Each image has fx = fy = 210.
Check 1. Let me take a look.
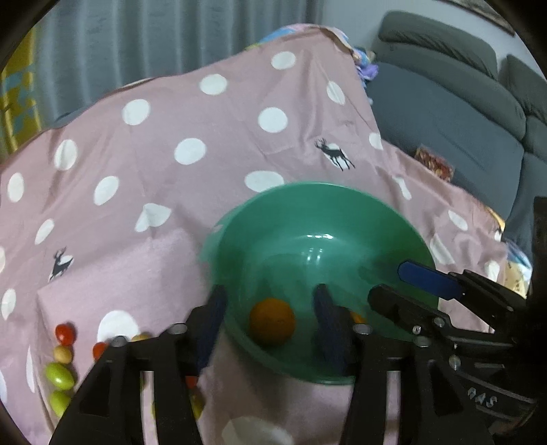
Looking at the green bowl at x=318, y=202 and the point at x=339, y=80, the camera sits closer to the green bowl at x=318, y=202.
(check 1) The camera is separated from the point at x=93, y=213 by 29.7 cm.
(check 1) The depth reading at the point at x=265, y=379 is 14.1 cm.
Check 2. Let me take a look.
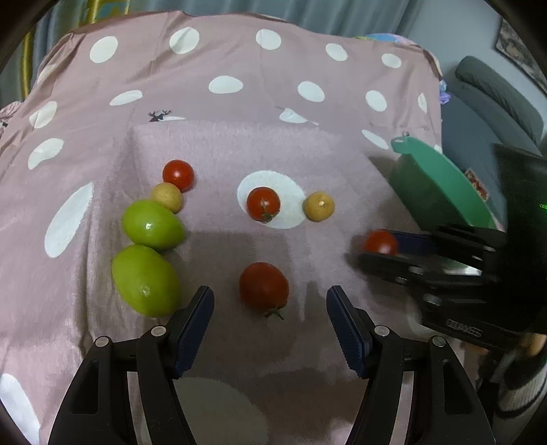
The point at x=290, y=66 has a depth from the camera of 38.6 cm.
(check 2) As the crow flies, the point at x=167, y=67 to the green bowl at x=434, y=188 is 50.9 cm.
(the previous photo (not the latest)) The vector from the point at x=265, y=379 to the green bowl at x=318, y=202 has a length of 19.6 cm.
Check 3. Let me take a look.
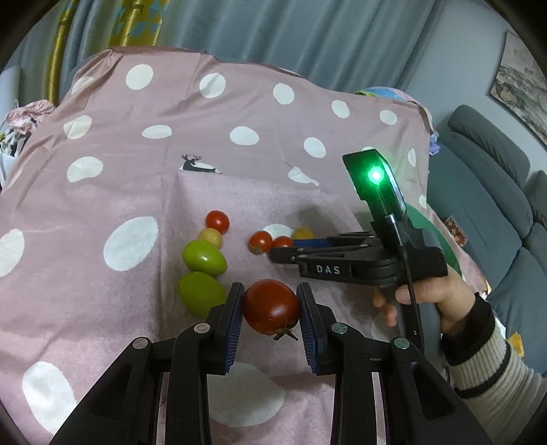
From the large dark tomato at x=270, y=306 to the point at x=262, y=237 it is 15.0 cm.
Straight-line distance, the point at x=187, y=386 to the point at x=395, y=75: 165.8 cm.
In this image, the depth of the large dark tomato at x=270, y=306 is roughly 9.9 cm.
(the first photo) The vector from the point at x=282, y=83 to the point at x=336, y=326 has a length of 53.9 cm.
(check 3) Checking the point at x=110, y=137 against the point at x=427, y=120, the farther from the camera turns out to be the point at x=427, y=120.
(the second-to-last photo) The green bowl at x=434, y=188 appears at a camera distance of 15.8 cm.
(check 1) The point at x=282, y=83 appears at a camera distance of 42.8 cm.
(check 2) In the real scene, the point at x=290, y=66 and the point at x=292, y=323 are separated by 52.6 cm, point to point.
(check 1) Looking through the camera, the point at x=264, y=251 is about 24.8 cm away.
